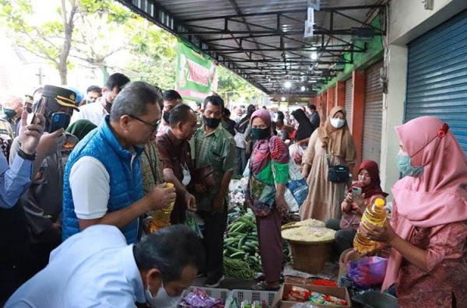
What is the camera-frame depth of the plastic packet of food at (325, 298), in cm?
284.4
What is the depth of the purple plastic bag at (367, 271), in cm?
312.3
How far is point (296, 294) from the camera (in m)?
2.91
